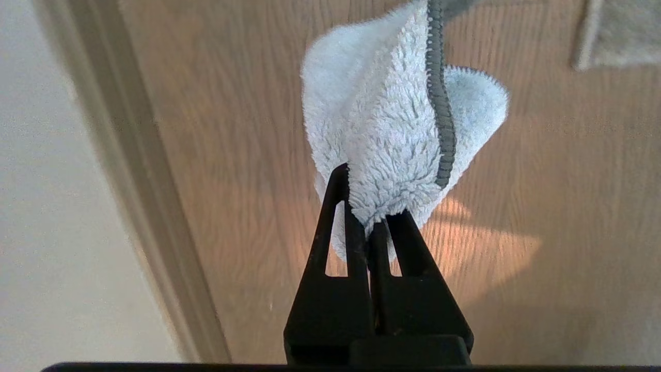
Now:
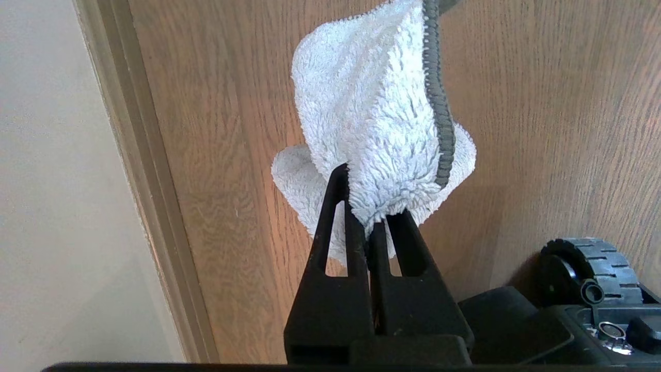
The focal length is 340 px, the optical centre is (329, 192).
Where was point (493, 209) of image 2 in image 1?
[579, 331]
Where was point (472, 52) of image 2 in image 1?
[582, 162]
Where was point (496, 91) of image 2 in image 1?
[608, 209]
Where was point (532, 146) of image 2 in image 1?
[649, 273]
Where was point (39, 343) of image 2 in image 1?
out of view
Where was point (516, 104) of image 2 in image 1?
[635, 225]
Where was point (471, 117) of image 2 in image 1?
[568, 235]
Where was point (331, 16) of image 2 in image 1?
hidden
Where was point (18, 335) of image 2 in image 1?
out of view
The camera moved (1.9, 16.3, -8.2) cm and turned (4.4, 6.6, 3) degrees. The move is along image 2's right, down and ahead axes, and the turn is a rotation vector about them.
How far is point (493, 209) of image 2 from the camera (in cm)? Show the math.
Same point in image 1: (579, 331)
Lens distortion: small
Corrected for the turn = (579, 331) rotated by (-4.4, -6.6, -3) degrees = (537, 339)
Parallax in y = 339 − 209 = 130 px
Pixels from centre = 339 − 192 = 147 px
Depth = (focal length × move down − pixels from centre × move ahead) / parallax = (340 × 16.3 − 147 × (-8.2)) / 130 = (5542 − (-1205.4)) / 130 = 6747.4 / 130 = 51.9 cm
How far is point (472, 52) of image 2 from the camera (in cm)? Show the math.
Same point in image 1: (582, 162)
Lens distortion: small
Corrected for the turn = (582, 162) rotated by (-4.4, -6.6, -3) degrees = (524, 178)
Parallax in y = 178 − 52 = 126 px
Pixels from centre = 178 − 192 = -14 px
Depth = (focal length × move down − pixels from centre × move ahead) / parallax = (340 × 16.3 − (-14) × (-8.2)) / 126 = (5542 − 114.8) / 126 = 5427.2 / 126 = 43.1 cm
